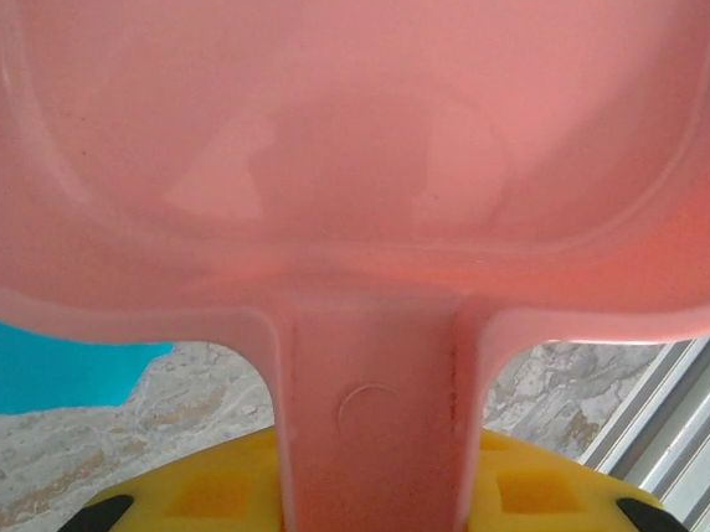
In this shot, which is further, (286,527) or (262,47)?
(262,47)

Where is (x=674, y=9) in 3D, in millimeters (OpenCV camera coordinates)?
(54, -44, 81)

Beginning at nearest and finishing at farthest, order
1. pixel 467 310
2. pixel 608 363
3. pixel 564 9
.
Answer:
pixel 467 310 < pixel 564 9 < pixel 608 363

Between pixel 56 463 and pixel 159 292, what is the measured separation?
177 mm

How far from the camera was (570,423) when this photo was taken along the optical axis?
0.239 m

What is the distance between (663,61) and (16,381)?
0.227m

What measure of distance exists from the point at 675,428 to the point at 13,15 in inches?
12.45

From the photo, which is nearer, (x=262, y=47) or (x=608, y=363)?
(x=262, y=47)

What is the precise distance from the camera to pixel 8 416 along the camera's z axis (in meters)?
0.191

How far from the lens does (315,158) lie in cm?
8.8

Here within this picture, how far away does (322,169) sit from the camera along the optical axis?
8.8 cm

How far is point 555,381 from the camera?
0.767 feet

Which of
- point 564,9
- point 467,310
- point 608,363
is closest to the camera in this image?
point 467,310

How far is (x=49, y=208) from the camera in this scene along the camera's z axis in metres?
0.080

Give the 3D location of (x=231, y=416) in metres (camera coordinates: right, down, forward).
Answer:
(-0.052, 0.064, 0.207)

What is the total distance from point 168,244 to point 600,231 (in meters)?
0.075

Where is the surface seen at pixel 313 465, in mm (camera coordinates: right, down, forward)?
(-5, 25, 62)

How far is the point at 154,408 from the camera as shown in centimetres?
20.0

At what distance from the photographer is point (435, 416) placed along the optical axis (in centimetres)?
6.1

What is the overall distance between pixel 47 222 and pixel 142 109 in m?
0.025

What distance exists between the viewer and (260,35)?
8.3 centimetres

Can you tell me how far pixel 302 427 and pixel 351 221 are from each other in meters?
0.040

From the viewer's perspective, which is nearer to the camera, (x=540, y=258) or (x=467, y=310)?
(x=467, y=310)
